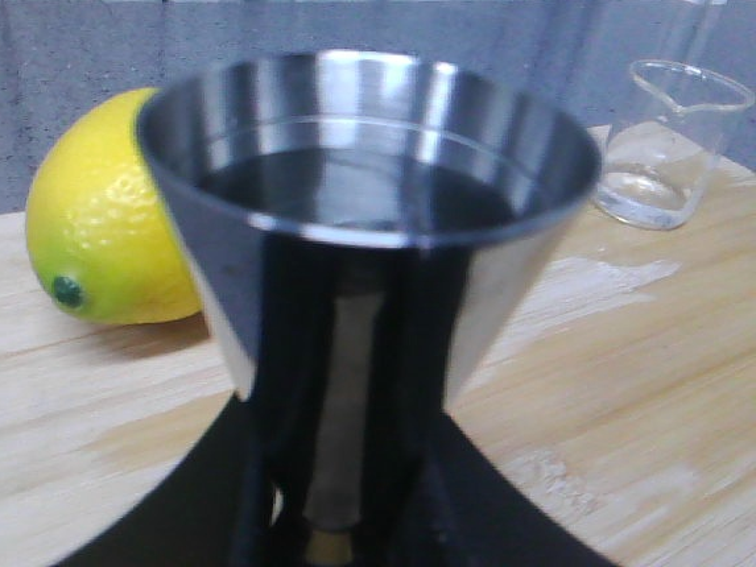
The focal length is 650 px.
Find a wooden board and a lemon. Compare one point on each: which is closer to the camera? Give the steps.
Wooden board: at (611, 401), depth ≈ 20.1 cm
Lemon: at (106, 256), depth ≈ 16.1 cm
Compare the depths: 16.1 < 20.1
Closer to the camera: lemon
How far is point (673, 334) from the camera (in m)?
0.232
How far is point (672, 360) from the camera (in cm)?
22.0
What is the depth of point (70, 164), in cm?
16.9
